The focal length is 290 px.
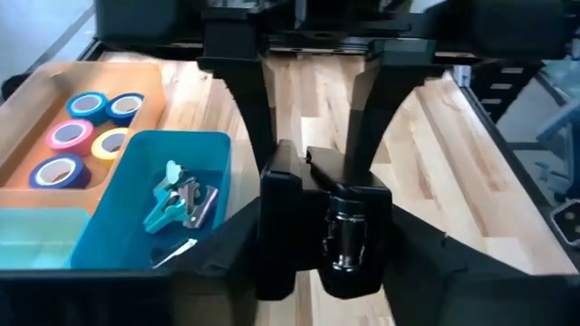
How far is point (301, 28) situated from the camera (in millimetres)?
128

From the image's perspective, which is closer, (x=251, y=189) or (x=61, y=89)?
(x=251, y=189)

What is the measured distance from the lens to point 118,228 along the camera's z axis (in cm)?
32.8

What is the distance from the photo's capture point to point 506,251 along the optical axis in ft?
1.178

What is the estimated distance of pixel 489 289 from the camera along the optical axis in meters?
0.049

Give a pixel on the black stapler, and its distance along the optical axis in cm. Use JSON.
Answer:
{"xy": [340, 237], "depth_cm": 7.5}

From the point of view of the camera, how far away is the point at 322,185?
0.083 m

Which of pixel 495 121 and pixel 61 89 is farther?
pixel 495 121

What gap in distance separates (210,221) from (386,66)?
30.1cm

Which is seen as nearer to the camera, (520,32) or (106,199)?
(520,32)

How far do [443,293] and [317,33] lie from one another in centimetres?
11.4

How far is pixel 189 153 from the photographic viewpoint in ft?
1.311

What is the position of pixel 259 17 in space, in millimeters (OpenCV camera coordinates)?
(-14, -64, 126)

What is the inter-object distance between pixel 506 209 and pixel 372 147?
0.368 meters

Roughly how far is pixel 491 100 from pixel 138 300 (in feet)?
2.891

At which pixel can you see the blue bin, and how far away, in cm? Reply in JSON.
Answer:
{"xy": [110, 217], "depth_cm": 31.7}

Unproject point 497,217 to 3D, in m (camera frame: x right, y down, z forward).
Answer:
(0.275, 0.070, 0.390)

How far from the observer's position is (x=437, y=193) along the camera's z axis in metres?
0.412

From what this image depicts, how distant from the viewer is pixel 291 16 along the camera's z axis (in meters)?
0.128
